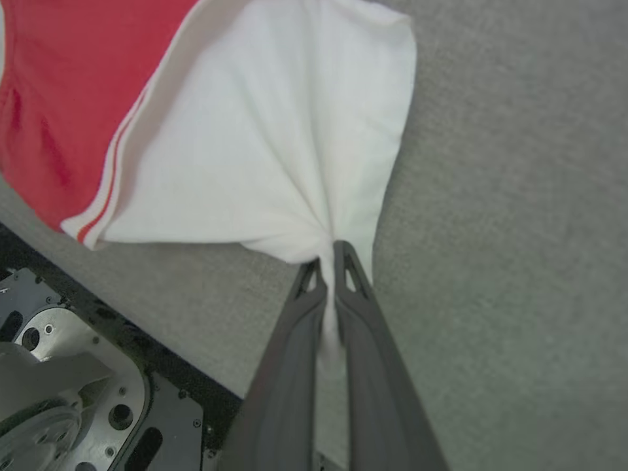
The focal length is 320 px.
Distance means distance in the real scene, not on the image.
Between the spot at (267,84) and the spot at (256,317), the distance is 103 mm.
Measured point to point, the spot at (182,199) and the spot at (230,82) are 54 mm apart.
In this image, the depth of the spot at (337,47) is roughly 129 mm.
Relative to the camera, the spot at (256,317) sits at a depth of 151 mm.
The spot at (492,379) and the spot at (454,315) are 31 mm apart.
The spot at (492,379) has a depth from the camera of 127 mm.
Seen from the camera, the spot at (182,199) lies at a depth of 141 mm.
